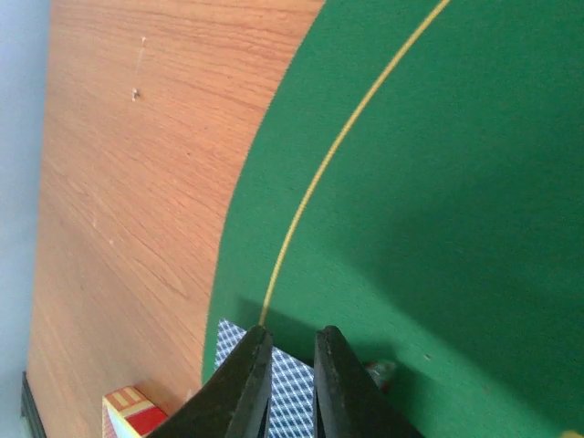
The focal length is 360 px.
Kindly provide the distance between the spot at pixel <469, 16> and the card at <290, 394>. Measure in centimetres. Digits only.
12.4
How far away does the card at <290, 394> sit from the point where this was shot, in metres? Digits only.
0.122
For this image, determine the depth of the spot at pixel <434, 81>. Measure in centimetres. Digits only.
9.4
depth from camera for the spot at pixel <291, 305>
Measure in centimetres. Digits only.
13.4
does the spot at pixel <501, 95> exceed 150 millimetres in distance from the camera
Nope.
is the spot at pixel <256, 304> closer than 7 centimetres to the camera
Nope.
